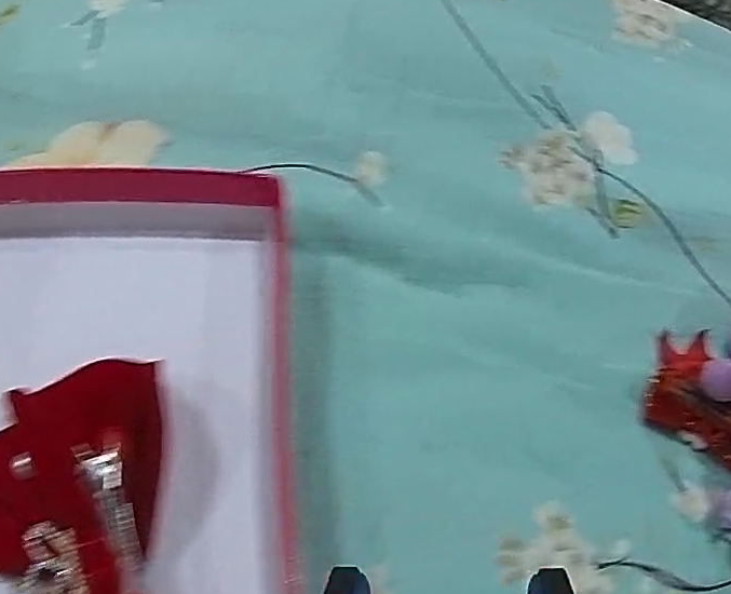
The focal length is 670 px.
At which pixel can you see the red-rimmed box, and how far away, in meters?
(274, 379), 0.189 meters

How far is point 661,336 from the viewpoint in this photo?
0.867 feet

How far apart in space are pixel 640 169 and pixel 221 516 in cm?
24.5

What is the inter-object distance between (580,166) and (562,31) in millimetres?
85

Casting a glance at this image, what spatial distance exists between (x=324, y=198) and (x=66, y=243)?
0.322ft

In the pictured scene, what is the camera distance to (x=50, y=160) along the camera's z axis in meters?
0.239

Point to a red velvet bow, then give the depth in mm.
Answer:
(69, 530), 154 mm

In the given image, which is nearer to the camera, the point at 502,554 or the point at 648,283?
the point at 502,554

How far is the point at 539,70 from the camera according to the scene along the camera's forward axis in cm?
30.7

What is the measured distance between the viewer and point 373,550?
0.183 m

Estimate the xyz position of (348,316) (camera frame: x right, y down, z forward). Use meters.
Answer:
(-0.006, 0.007, 0.233)

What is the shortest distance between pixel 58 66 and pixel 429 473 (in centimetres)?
22.5

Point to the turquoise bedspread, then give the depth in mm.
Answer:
(458, 66), 294 mm

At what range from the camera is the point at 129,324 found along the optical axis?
21.3 centimetres

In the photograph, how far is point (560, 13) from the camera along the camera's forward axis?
326 mm

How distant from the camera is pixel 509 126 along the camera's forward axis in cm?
29.1

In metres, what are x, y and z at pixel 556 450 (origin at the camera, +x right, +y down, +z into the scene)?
(0.066, 0.053, 0.221)

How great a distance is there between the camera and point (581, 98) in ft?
1.013

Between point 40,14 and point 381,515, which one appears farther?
point 40,14

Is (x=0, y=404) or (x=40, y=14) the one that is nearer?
(x=0, y=404)
